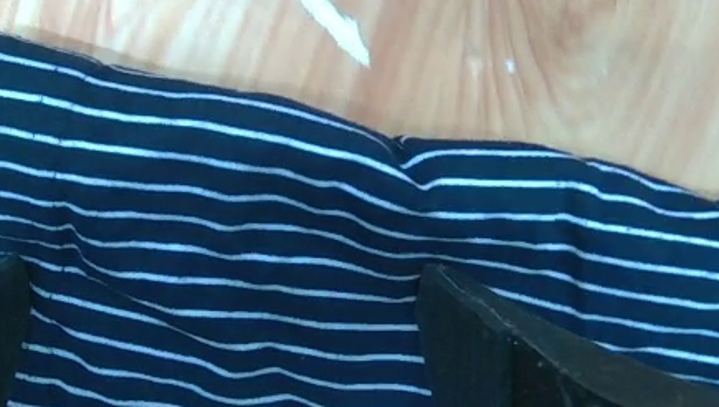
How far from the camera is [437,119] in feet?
0.51

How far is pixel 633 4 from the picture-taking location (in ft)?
0.52

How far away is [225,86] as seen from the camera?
0.478 ft

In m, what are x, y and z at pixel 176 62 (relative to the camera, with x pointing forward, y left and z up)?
(0.143, 0.038, 0.029)

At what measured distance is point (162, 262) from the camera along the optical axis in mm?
140

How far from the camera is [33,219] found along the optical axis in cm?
13.6

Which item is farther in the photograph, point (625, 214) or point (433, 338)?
point (625, 214)

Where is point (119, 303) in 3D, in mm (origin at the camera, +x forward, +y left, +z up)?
(143, 50, -21)

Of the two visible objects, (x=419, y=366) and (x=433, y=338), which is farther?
(x=419, y=366)

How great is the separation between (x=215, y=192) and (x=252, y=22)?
36 mm

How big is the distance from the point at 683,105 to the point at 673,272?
0.04m

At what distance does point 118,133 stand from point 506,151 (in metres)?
0.08

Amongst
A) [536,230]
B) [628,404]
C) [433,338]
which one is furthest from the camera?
[536,230]

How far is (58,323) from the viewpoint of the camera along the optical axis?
0.467 ft

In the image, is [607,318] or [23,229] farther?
[607,318]

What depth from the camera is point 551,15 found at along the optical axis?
0.15 m

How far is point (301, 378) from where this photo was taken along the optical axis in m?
0.15

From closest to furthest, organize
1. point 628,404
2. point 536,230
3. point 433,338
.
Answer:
point 628,404, point 433,338, point 536,230

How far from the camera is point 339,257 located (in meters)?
0.15

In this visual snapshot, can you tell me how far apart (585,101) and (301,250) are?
0.225ft

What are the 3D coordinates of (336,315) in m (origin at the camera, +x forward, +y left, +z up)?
(0.150, 0.005, -0.023)

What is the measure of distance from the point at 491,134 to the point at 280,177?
0.156 feet
